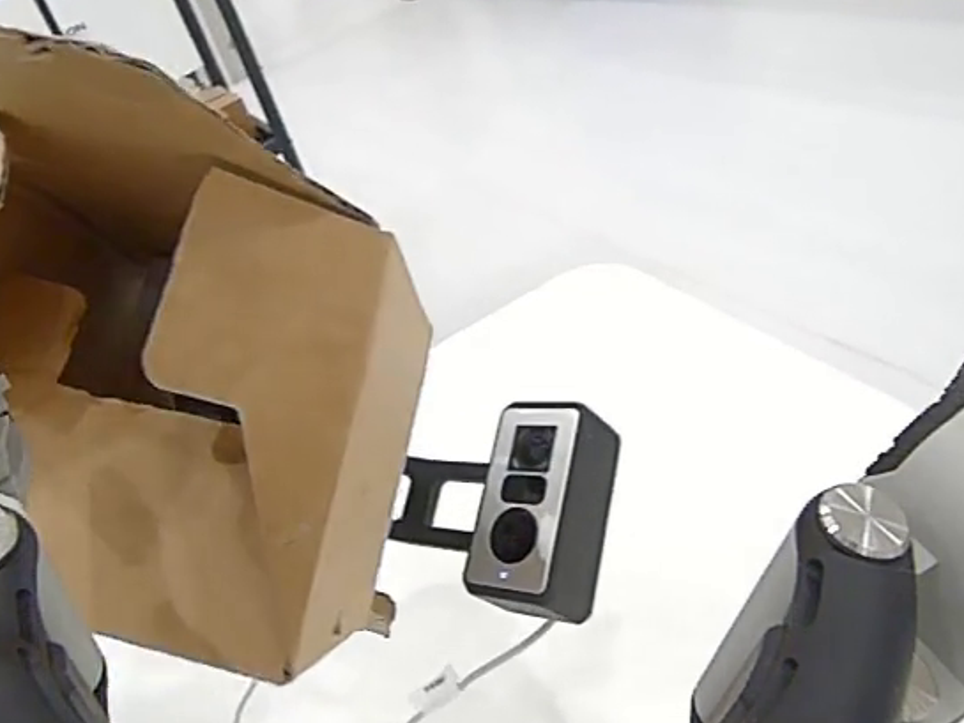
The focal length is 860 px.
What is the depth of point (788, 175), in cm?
217.2
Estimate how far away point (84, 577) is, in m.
0.143
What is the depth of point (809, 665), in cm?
6.7
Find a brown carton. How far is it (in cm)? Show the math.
Location: (202, 333)
Edges: (70, 40), (326, 650)
Span in the image = √((326 - 70)² + (650 - 40)²) = 662 px
True span ≈ 11.2 cm
Distance = focal length · true span / span in the image = 860 · 11.2 / 662 = 14.5 cm
